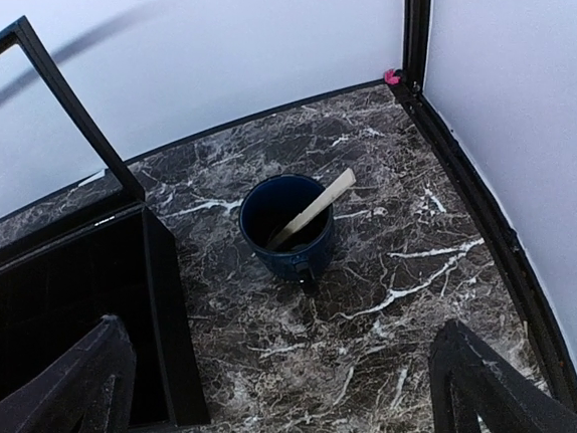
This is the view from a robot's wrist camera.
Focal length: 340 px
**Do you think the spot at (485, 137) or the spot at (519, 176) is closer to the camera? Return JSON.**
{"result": "spot at (519, 176)"}

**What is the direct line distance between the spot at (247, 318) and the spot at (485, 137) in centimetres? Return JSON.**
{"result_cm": 38.6}

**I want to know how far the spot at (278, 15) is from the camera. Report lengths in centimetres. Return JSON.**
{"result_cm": 41.1}

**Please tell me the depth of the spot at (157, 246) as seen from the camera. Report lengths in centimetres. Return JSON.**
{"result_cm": 36.5}

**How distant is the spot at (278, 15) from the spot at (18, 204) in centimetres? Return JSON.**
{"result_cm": 46.8}

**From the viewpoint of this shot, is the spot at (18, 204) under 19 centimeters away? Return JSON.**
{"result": false}

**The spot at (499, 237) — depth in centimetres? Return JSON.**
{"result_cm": 37.1}

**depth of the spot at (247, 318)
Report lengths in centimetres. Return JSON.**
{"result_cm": 36.2}

